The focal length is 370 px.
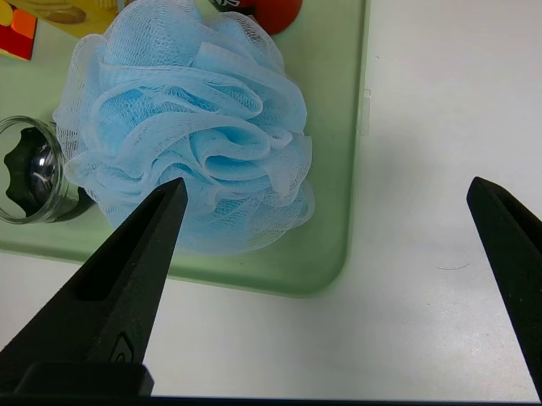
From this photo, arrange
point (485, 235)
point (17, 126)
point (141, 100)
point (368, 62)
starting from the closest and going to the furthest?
1. point (485, 235)
2. point (141, 100)
3. point (368, 62)
4. point (17, 126)

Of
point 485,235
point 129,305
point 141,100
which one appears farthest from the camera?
point 141,100

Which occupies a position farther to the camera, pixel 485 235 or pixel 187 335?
pixel 187 335

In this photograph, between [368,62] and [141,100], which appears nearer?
[141,100]

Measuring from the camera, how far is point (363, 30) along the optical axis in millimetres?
238

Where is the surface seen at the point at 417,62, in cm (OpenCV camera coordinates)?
(9.4, -9.0, 23.0)

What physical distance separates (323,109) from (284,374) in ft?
0.604

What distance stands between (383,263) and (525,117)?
4.85 inches

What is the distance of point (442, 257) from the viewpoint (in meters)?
0.223

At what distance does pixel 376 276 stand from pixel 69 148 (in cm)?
19.3

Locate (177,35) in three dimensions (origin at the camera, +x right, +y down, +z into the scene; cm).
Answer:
(-4.1, -7.4, 16.6)

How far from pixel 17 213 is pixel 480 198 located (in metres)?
0.304

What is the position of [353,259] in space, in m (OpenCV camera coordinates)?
(0.055, 0.038, 0.240)

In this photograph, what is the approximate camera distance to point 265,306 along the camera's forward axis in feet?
0.851

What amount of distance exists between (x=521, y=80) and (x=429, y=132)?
60 millimetres

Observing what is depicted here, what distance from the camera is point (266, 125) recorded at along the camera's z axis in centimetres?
18.5

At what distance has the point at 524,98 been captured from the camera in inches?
8.30

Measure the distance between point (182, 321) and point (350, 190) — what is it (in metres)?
0.159

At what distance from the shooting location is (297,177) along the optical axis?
0.188m

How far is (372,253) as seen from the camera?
236 millimetres

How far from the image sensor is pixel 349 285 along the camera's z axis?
241 millimetres

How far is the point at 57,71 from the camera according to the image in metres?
0.320
